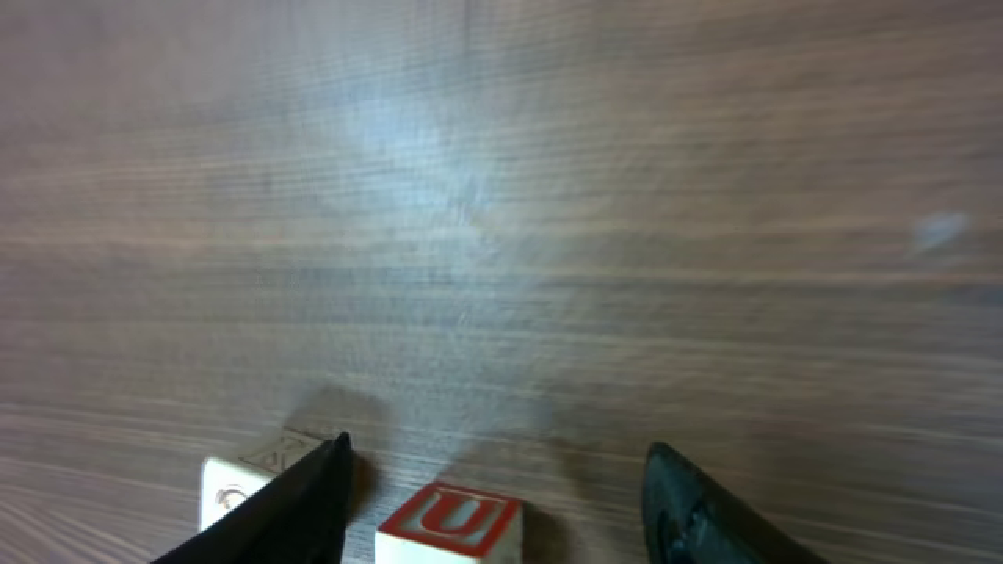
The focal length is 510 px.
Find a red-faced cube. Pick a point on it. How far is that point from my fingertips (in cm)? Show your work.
Where the fingertips would meet: pixel (495, 467), depth: about 9.5 cm
Red-faced cube: pixel (455, 525), depth: about 13.0 cm
Ahead = object depth - fingertip depth = 13.0 - 9.5 = 3.5 cm
Right of the fingertips: about -1.0 cm
Down from the fingertips: about 2.8 cm
Straight-line distance = sqrt(ahead^2 + right^2 + down^2) = sqrt(3.5^2 + (-1.0)^2 + 2.8^2) = 4.6 cm
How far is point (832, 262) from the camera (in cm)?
11.1
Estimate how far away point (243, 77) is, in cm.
17.4
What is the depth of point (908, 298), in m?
0.106
